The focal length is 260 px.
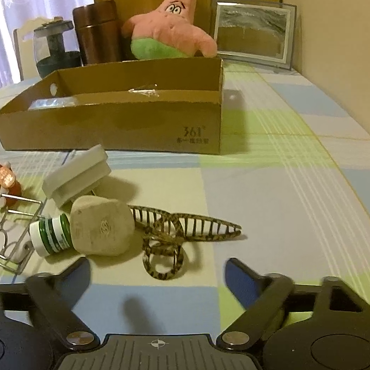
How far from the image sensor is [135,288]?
0.181m

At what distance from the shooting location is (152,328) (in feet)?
0.515

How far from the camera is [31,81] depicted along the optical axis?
64.3 cm

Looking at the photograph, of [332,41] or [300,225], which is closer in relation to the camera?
[300,225]

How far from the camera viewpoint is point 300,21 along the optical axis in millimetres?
509

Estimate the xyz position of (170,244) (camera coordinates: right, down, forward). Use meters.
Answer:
(-0.010, 0.043, 0.190)

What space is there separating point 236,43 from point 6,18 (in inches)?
57.16

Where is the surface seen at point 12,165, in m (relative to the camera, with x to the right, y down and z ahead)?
(-0.242, -0.031, 0.316)

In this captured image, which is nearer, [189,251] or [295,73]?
[189,251]

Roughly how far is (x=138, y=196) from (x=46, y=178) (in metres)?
0.092

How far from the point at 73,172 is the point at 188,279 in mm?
129

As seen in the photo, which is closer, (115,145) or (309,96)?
(115,145)

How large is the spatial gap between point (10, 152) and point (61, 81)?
21.4cm

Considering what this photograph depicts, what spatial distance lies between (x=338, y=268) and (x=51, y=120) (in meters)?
0.356

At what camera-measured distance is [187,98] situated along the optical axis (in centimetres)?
44.1

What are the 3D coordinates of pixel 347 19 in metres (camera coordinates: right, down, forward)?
(0.299, -0.297, 0.336)

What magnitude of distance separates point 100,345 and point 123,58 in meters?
0.664

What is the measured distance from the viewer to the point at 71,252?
206 millimetres

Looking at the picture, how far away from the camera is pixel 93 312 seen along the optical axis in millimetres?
165

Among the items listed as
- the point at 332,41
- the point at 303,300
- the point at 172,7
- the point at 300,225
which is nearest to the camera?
the point at 303,300

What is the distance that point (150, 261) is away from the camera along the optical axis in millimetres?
199

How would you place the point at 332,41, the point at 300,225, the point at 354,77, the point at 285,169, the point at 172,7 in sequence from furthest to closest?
the point at 172,7, the point at 332,41, the point at 354,77, the point at 285,169, the point at 300,225

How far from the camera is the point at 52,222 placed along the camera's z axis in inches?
7.67
